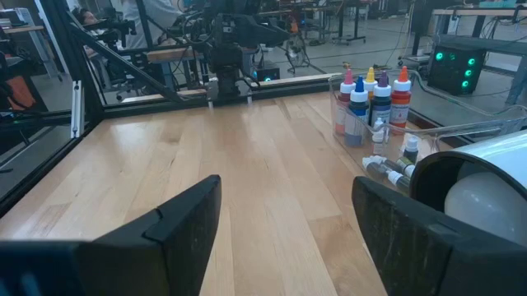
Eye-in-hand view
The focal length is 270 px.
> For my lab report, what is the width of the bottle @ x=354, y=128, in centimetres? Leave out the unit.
3.4
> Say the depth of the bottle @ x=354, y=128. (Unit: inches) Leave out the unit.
17.6
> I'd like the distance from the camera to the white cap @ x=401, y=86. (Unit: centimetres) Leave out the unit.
44.7
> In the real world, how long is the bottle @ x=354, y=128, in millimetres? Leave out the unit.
104
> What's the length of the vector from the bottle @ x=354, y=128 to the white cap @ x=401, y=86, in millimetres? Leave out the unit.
107
